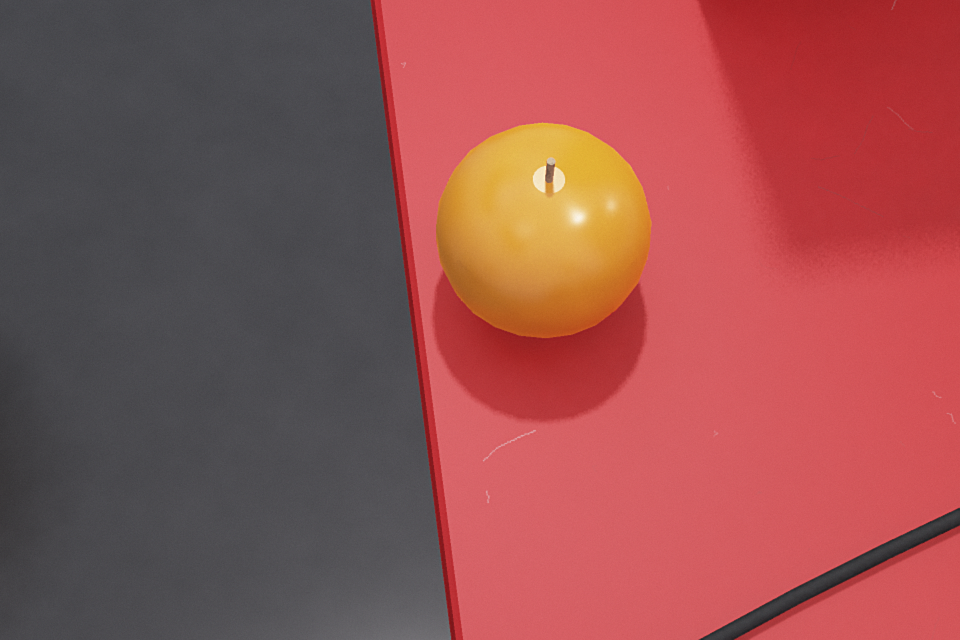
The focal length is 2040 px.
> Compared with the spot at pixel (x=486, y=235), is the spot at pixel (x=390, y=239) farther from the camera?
yes
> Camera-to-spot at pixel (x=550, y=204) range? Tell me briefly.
Roughly 23.4 inches.
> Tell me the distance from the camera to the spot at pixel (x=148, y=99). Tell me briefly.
Somewhere near 62.6 inches.
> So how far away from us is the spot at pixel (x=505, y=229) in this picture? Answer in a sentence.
It's roughly 23.4 inches from the lens.
